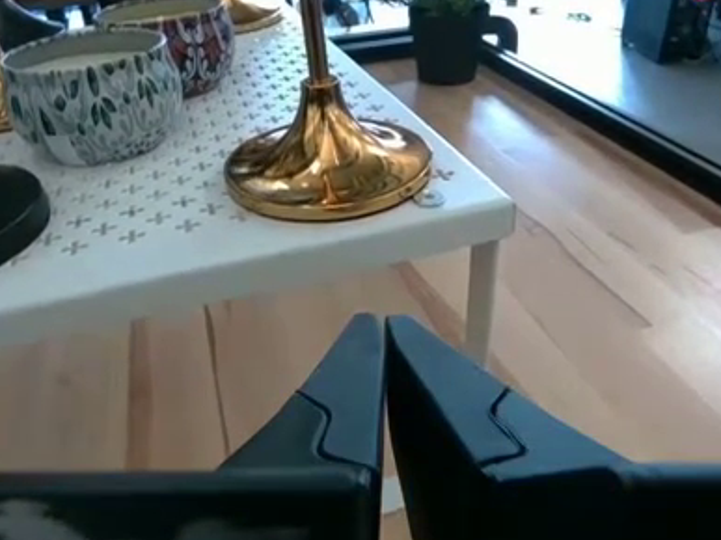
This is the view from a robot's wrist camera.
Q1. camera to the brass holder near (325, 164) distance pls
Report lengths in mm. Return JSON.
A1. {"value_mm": 173}

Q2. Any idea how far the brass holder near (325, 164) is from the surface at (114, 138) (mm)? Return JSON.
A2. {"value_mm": 79}

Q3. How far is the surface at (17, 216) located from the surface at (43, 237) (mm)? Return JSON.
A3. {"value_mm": 9}

